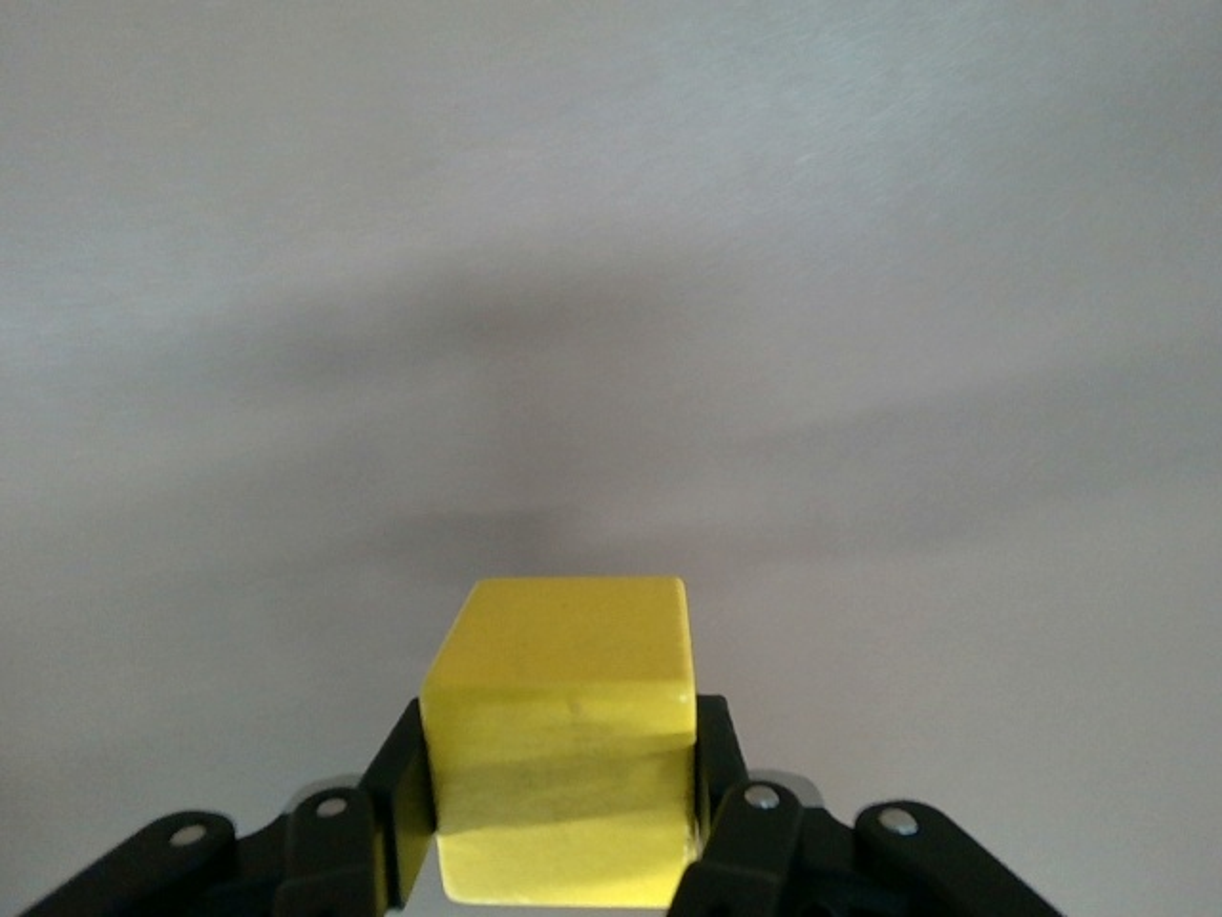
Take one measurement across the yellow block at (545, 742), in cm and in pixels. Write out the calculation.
Actual size ≈ 4.6 cm
Endpoints: (428, 742), (694, 742)
Size in pixels = 694 - 428 = 266 px
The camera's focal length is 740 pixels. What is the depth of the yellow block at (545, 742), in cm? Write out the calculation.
Distance from the camera = focal length × actual size / size in pixels = 740 × 4.6 / 266 = 12.8 cm
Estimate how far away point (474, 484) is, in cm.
27.3
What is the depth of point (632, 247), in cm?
24.3
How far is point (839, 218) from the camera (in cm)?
23.7
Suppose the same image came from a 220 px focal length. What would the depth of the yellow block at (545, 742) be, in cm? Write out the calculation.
Distance from the camera = focal length × actual size / size in pixels = 220 × 4.6 / 266 = 3.8 cm
